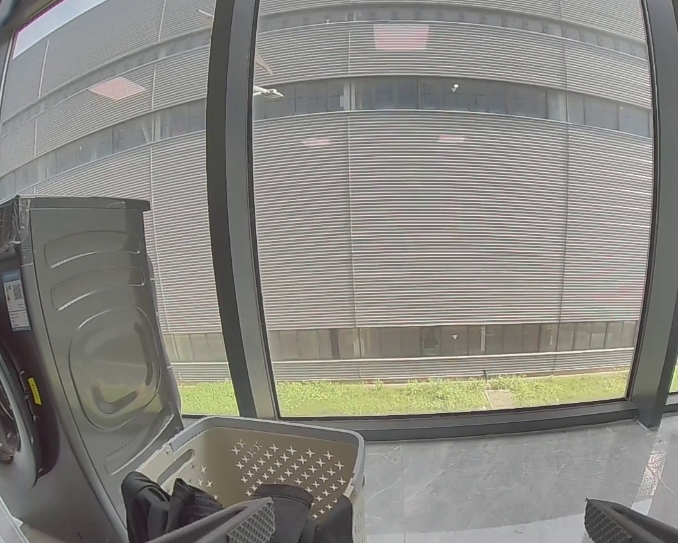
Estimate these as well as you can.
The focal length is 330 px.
* **depth offset the spot at (210, 318) relative to the basket at (273, 459):** 0.558 m
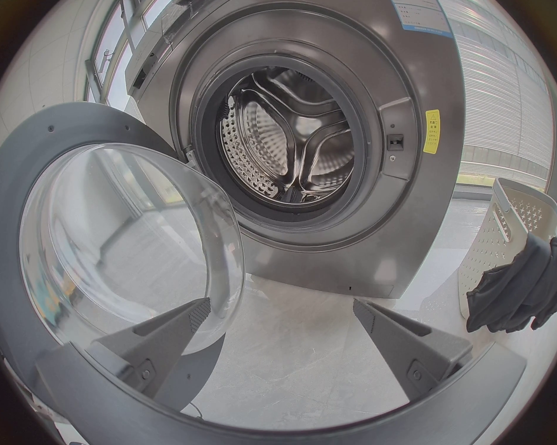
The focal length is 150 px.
* **depth offset the spot at (306, 133) relative to the spot at (400, 136):** 0.293 m
